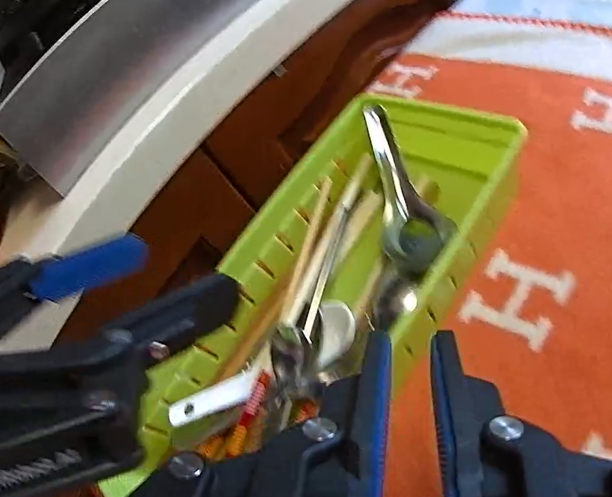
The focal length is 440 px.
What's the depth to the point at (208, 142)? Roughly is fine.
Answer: roughly 34 cm
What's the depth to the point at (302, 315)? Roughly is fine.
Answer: roughly 23 cm
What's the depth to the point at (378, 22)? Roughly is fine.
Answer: roughly 41 cm
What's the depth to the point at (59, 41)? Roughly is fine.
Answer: roughly 26 cm
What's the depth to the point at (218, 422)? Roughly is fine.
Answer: roughly 23 cm
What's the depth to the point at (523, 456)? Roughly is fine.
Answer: roughly 6 cm
